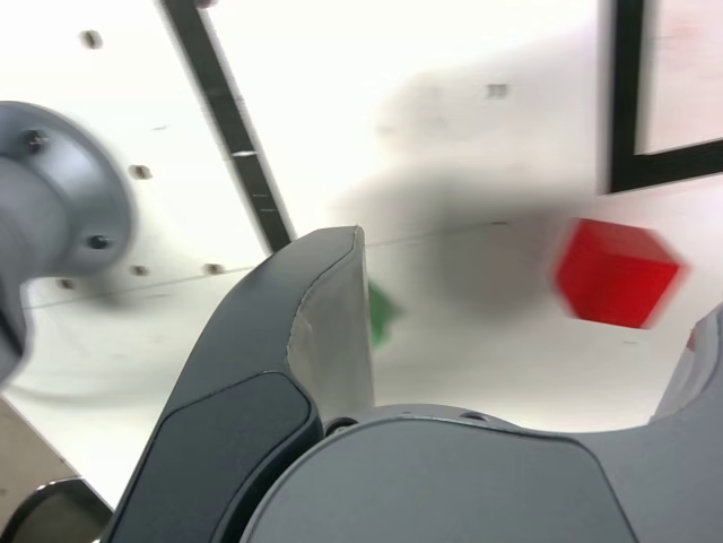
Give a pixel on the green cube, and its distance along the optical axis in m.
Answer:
[383, 315], 0.286 m

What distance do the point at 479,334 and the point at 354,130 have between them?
0.153 meters

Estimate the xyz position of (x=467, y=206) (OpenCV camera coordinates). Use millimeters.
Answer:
(60, -36, 241)

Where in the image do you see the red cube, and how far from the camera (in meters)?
(617,274), 0.208 meters

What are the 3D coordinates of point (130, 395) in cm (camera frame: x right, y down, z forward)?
(-18.4, 10.0, 35.4)

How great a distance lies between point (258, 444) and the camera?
0.212 feet

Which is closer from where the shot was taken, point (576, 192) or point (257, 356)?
point (257, 356)

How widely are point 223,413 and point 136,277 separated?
25.2 centimetres

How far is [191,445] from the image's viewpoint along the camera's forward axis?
2.60 inches

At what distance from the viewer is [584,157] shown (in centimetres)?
22.1

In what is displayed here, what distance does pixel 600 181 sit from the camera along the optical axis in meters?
0.226

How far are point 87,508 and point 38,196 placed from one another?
3.187ft

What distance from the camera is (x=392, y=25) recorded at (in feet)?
0.647

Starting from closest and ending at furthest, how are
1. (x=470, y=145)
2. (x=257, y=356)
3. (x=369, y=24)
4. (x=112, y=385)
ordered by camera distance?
(x=257, y=356), (x=369, y=24), (x=470, y=145), (x=112, y=385)

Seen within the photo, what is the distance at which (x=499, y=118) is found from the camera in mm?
214

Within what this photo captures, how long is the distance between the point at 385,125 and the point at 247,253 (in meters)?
0.114

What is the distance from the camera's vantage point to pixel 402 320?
287 mm

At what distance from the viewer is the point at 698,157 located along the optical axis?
21.6 centimetres

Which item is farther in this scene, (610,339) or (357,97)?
(610,339)
